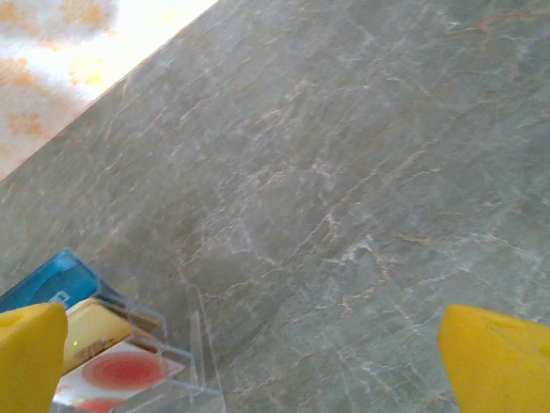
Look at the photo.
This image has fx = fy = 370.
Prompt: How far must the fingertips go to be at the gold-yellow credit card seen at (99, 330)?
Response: 17 cm

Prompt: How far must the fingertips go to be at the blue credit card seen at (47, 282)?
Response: 19 cm

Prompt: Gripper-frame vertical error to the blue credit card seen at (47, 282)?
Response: down by 8 cm

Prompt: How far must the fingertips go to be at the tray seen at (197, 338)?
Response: 21 cm

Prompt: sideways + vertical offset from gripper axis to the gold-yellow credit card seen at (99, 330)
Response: left by 9 cm and down by 10 cm

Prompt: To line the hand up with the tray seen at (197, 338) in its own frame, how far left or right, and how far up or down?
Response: left by 4 cm and down by 16 cm

